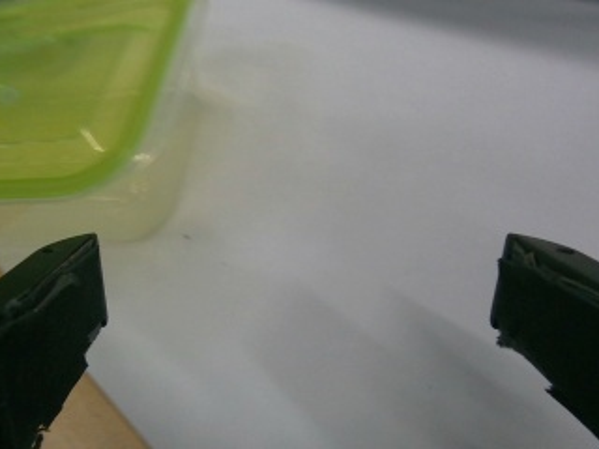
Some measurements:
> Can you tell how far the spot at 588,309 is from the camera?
about 7.0 cm
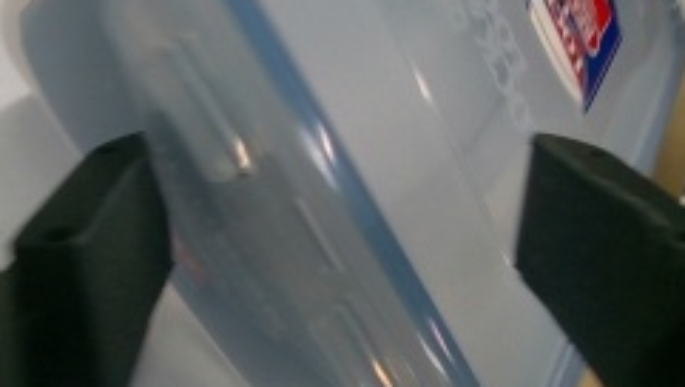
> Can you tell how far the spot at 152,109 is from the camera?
about 9.3 cm
